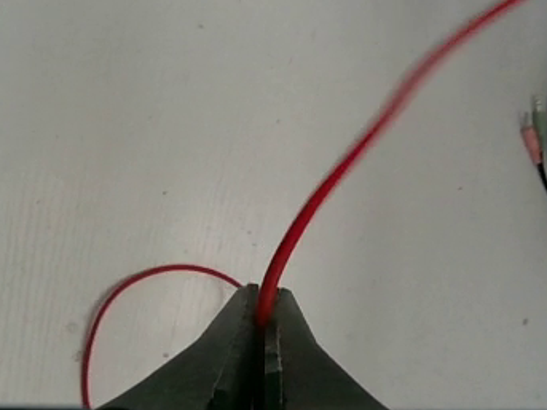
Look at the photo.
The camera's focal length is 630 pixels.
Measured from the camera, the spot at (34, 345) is 12.2 in away.
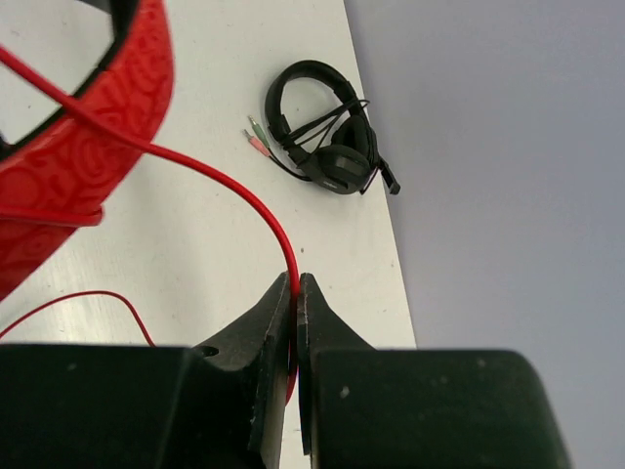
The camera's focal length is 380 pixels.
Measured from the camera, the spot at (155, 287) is 15.5 in away.
